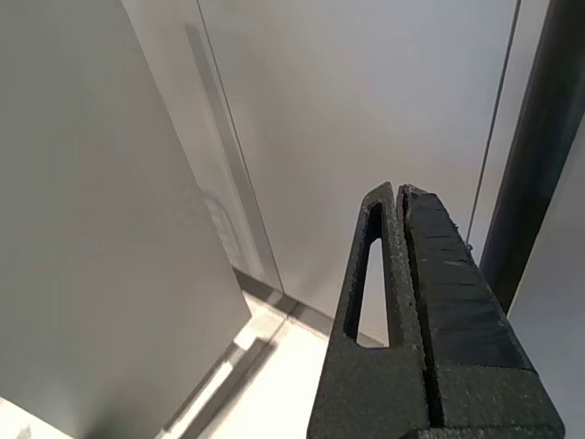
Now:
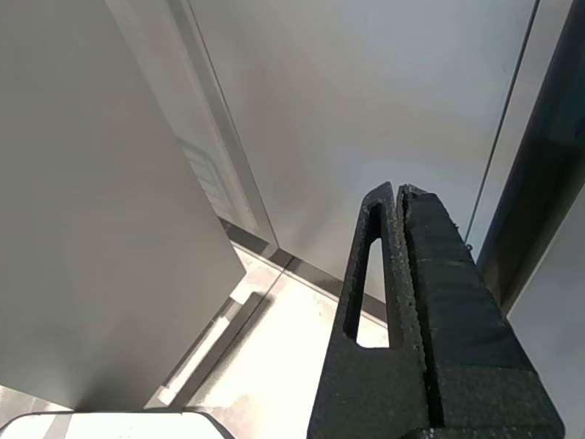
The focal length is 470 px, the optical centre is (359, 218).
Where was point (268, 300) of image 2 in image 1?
[271, 346]
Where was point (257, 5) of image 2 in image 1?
[276, 66]
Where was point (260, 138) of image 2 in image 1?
[272, 183]
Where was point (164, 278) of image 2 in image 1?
[175, 316]
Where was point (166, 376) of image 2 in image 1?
[168, 419]
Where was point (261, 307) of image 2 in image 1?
[265, 353]
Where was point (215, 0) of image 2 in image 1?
[240, 62]
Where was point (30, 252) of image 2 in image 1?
[61, 279]
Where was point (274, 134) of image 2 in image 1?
[285, 179]
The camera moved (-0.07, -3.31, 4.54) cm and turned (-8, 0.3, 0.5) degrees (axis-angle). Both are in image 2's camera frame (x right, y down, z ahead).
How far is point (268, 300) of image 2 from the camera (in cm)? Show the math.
Same point in image 1: (271, 346)
Lens distortion: small
Corrected for the turn = (271, 346) rotated by (8, -0.3, -0.5) degrees = (272, 278)
Shift in y = 278 - 300 = -22 px
Pixels from centre = 278 - 218 = 60 px
Depth = (focal length × move down - pixels from centre × move ahead) / shift = (470 × (-3.31) - 60 × 4.54) / (-22) = (-1555.7 - 272.4) / (-22) = -1828.1 / (-22) = 83.1 cm
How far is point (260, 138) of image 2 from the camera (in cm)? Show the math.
Same point in image 1: (272, 183)
Lens distortion: small
Corrected for the turn = (272, 183) rotated by (8, -0.3, -0.5) degrees = (267, 117)
Shift in y = 117 - 138 = -21 px
Pixels from centre = 117 - 218 = -101 px
Depth = (focal length × move down - pixels from centre × move ahead) / shift = (470 × (-3.31) - (-101) × 4.54) / (-21) = (-1555.7 - (-458.54)) / (-21) = -1097.16 / (-21) = 52.2 cm
